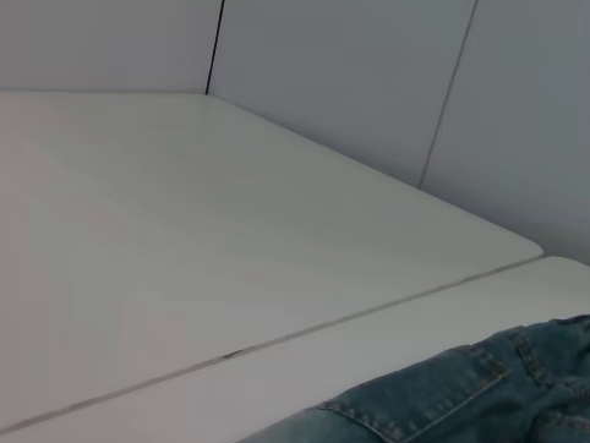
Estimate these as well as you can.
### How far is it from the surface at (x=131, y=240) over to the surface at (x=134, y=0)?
21.0 inches.

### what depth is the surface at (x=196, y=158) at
34.1 inches.

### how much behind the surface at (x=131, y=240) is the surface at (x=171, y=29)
19.0 inches.

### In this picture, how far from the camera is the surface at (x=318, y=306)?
22.7 inches.

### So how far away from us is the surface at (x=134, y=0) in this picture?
40.4 inches.

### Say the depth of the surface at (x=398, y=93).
38.6 inches.

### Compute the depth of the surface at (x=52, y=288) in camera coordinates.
20.0 inches.

